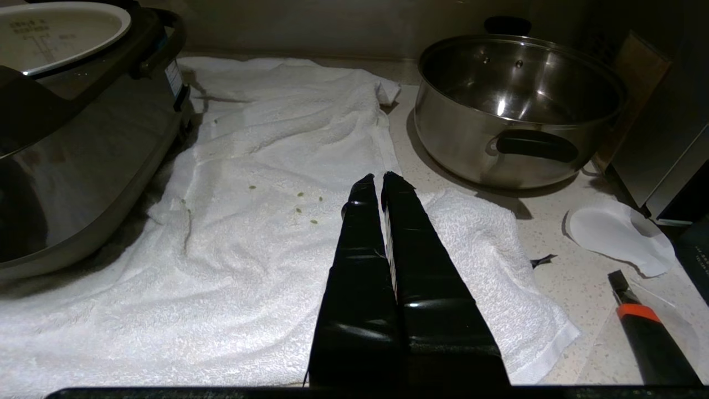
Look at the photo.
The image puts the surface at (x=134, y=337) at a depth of 30.7 centimetres.
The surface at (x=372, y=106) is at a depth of 54.3 centimetres.
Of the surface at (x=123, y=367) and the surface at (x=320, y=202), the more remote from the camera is the surface at (x=320, y=202).
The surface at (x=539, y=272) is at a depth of 37.4 centimetres.
